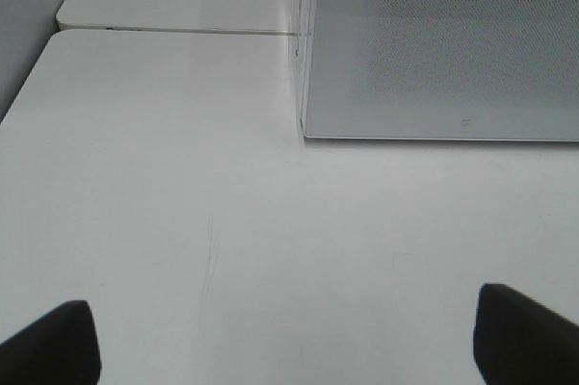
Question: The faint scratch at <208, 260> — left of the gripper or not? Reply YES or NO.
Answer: YES

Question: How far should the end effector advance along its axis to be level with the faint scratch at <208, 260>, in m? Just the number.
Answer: 0.305

